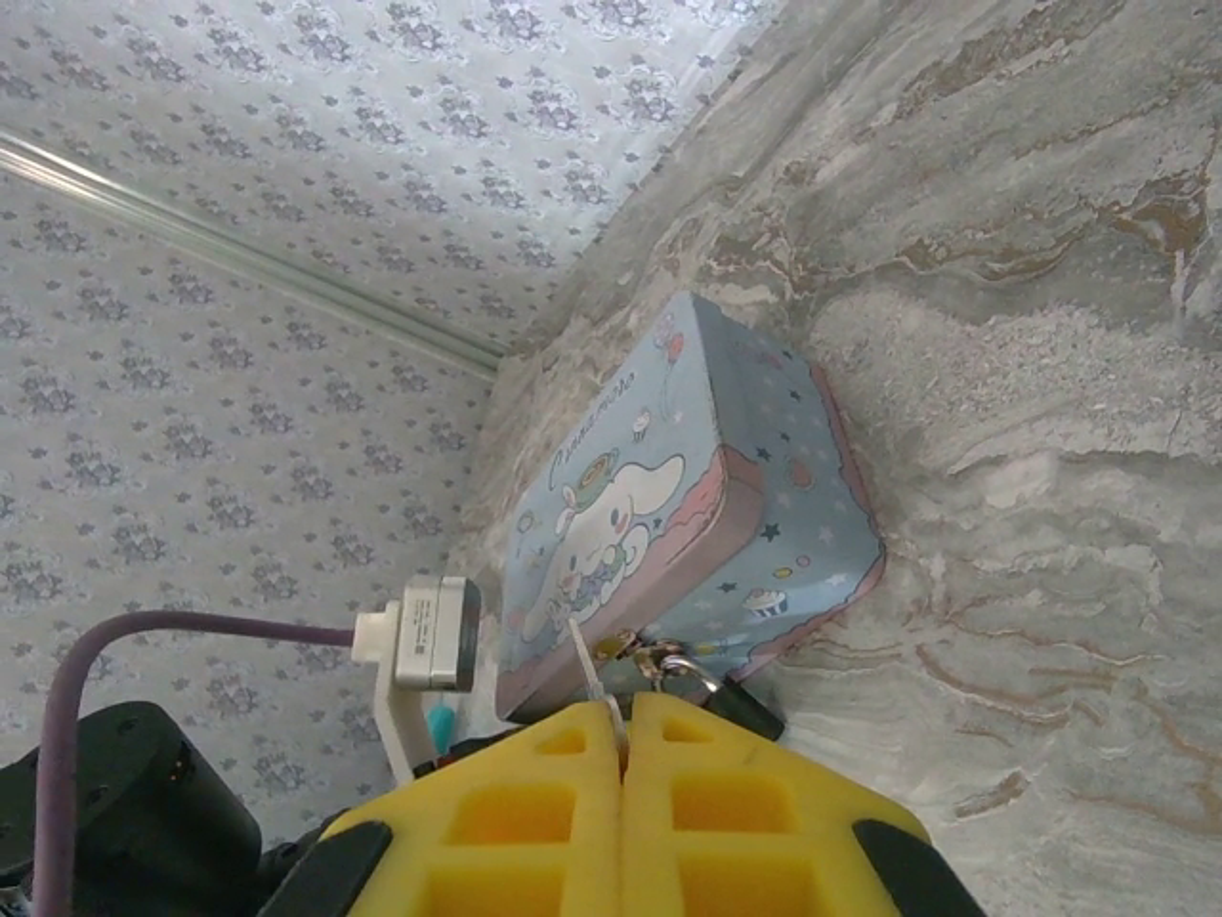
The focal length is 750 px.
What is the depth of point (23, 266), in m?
0.753
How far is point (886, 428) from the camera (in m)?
0.289
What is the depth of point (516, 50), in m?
0.616
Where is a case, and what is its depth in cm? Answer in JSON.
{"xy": [697, 516], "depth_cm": 23.6}
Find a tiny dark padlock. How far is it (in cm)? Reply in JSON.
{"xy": [732, 702], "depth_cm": 27.7}
